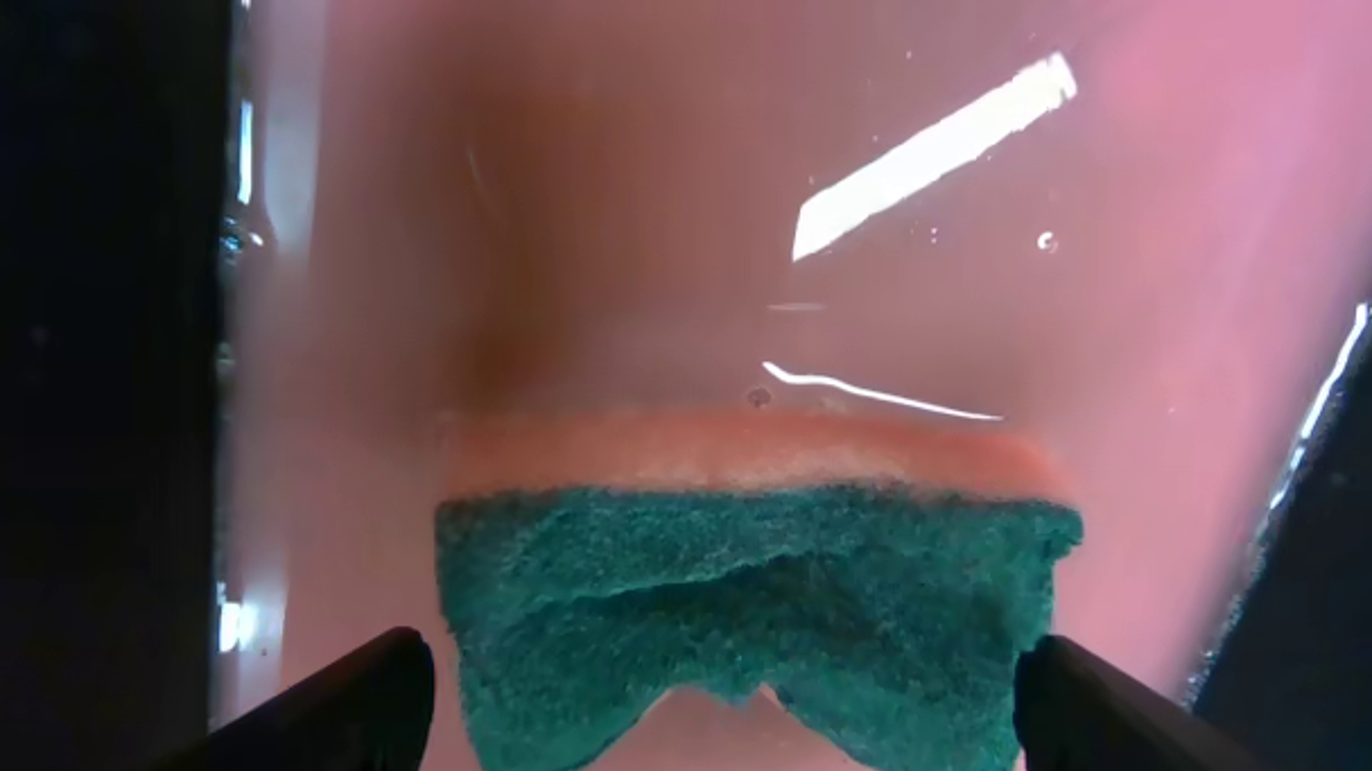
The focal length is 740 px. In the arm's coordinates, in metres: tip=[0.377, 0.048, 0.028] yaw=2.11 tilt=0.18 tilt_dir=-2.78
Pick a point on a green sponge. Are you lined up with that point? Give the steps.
Green sponge: at (758, 622)
Going straight down, the gripper lands at: (717, 642)
Error right in the image ≈ 0.005 m
Error up in the image ≈ 0.003 m
Image right, in the arm's axes = (cos(yaw), sin(yaw)) = (cos(2.11), sin(2.11)) = (-0.513, 0.858)
Image up, in the arm's axes = (-sin(yaw), cos(yaw)) = (-0.858, -0.513)
Move = error right × image right + error up × image up = 0.005 × (-0.513, 0.858) + 0.003 × (-0.858, -0.513) = (-0.005, 0.003) m
New position = tip + move = (0.377, 0.048) + (-0.005, 0.003) = (0.372, 0.051) m
Distance to move = √((-0.005)² + 0.003²) = 0.006 m
Lined up (within 0.02 m)? 0.006 < 0.02, so yes
